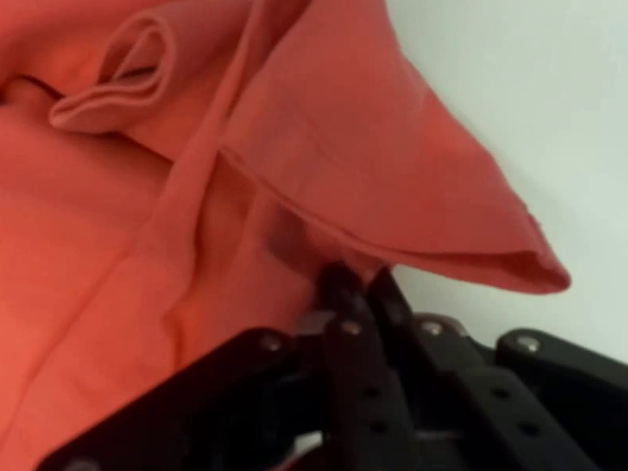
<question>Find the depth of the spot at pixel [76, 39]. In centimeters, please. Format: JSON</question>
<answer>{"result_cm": 15.6}</answer>
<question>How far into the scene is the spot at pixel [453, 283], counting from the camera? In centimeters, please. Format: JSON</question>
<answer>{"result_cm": 21.6}</answer>
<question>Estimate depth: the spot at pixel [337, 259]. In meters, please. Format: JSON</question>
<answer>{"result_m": 0.164}</answer>
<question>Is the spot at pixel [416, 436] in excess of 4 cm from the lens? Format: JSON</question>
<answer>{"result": true}</answer>
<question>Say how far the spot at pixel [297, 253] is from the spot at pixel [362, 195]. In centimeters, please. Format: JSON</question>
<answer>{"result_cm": 2.5}</answer>
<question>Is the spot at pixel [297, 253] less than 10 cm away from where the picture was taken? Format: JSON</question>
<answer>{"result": false}</answer>
